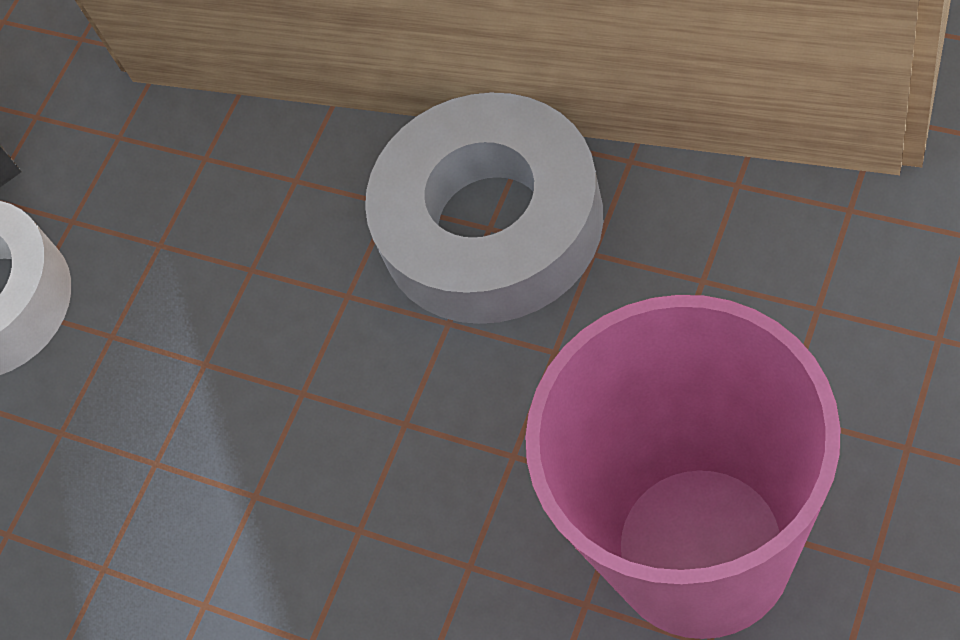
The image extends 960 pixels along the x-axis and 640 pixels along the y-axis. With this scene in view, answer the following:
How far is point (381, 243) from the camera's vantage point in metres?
0.425

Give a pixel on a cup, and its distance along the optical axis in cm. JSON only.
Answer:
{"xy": [686, 457], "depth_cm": 38.7}

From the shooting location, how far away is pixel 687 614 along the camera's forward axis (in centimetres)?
34.1

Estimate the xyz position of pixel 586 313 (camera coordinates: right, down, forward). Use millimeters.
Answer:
(30, -2, 424)

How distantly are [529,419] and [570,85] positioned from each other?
137mm

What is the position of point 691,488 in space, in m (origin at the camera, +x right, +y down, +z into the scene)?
(0.055, 0.044, 0.390)

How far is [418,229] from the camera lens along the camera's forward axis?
425 mm

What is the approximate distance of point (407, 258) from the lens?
1.382ft

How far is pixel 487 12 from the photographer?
1.341 feet

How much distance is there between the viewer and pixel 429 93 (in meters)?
0.453

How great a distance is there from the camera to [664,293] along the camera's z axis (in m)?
0.422

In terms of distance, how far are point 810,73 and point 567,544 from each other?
14.0 cm

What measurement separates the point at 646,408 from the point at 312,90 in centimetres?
16.9

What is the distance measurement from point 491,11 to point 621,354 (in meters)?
0.116

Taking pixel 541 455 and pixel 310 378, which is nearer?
pixel 541 455

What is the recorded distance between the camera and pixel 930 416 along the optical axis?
1.284 feet

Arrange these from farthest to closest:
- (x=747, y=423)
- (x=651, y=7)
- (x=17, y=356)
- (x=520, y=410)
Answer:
(x=17, y=356), (x=520, y=410), (x=651, y=7), (x=747, y=423)

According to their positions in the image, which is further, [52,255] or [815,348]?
[52,255]
